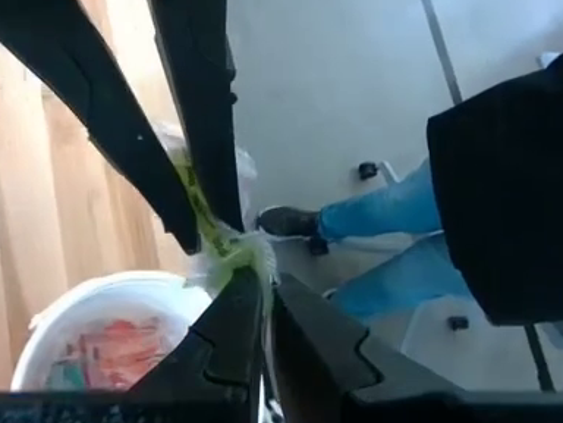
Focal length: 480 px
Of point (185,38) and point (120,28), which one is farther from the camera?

point (120,28)

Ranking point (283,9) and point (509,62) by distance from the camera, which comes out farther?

point (509,62)

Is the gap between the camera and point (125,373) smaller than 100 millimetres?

No.

